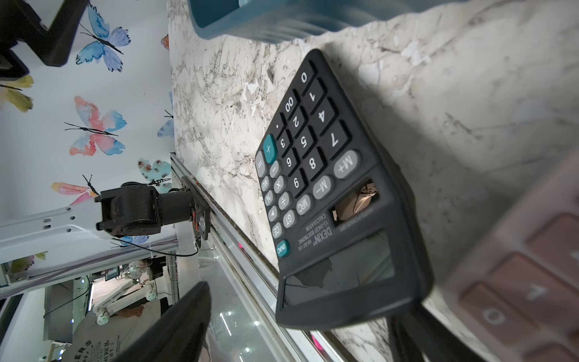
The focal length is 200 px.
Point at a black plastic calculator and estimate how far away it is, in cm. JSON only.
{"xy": [356, 272], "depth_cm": 9.5}
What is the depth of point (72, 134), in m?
0.53
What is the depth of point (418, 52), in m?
0.10
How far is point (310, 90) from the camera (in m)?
0.13
